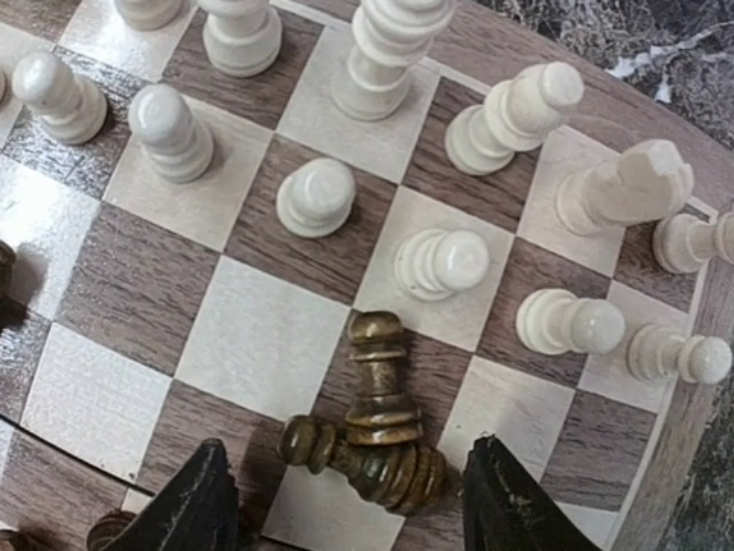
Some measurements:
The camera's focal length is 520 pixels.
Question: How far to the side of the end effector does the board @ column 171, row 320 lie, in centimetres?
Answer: My estimate is 3.9cm to the left.

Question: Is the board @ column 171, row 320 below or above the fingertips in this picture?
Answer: In the picture, the board @ column 171, row 320 is above the fingertips.

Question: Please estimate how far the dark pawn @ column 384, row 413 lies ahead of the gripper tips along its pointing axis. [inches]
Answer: Around 0.4in forward.

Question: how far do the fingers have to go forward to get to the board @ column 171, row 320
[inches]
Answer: 0.9in forward.

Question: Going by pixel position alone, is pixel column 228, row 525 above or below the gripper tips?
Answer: Pixel column 228, row 525 appears below the gripper tips in the frame.

